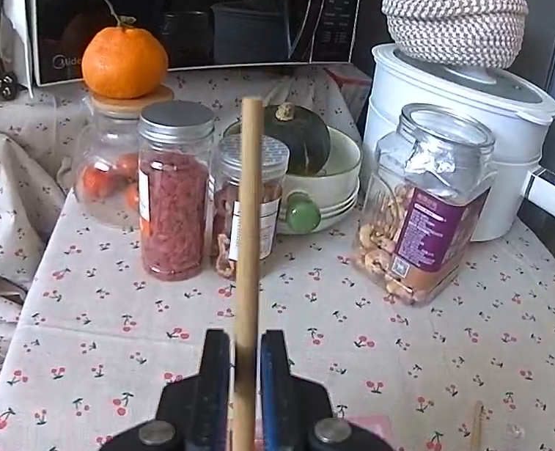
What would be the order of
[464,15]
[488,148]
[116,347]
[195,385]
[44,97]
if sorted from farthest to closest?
[44,97], [464,15], [488,148], [116,347], [195,385]

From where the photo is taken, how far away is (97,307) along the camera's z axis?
34.7cm

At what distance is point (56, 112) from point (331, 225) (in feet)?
1.149

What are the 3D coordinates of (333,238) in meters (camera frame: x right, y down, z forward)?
(0.060, 0.014, 0.476)

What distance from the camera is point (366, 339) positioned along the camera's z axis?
364mm

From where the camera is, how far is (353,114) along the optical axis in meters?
0.776

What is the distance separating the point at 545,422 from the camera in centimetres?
29.8

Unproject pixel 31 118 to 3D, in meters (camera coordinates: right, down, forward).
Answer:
(-0.290, -0.129, 0.470)

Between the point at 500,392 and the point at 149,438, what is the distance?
34.2 centimetres

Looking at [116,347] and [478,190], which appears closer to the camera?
[116,347]

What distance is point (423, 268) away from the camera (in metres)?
0.379

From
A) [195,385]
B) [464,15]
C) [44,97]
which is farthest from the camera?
[44,97]

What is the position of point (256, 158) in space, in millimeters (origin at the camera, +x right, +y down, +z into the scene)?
(-6, -20, 135)

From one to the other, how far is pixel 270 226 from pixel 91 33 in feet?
0.981

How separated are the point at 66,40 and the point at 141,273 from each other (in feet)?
0.893

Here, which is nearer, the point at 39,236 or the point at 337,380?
the point at 337,380

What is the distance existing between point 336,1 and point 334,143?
236 mm

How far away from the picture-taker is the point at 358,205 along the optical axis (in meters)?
0.526

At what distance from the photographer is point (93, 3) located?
42.1 cm

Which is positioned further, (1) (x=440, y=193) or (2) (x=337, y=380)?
(1) (x=440, y=193)

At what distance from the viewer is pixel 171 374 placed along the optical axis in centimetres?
30.6

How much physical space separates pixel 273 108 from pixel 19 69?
32.5 cm

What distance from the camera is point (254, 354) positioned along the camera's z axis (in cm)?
11.6
